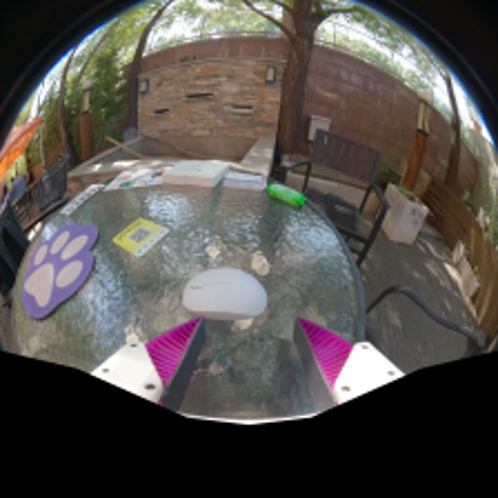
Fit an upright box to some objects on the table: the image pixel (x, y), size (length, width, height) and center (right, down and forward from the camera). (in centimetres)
1. white computer mouse: [227, 292]; [9.1, 5.9, 3.7]; [-2.8, 5.6, 21.7] cm

